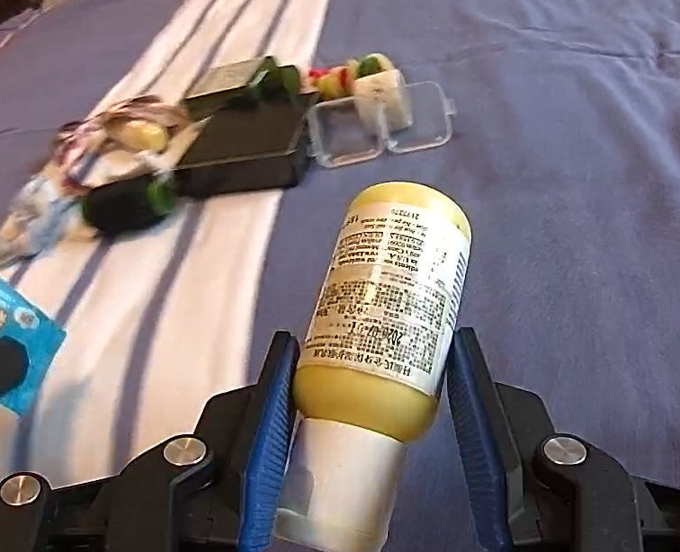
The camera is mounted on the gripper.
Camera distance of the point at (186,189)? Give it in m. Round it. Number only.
0.28
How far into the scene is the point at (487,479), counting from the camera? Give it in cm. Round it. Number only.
8
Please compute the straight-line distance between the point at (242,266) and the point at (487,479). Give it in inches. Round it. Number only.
7
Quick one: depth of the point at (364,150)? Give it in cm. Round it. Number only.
29
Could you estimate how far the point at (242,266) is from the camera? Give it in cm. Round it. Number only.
24
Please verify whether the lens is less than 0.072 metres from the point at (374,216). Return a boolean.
False
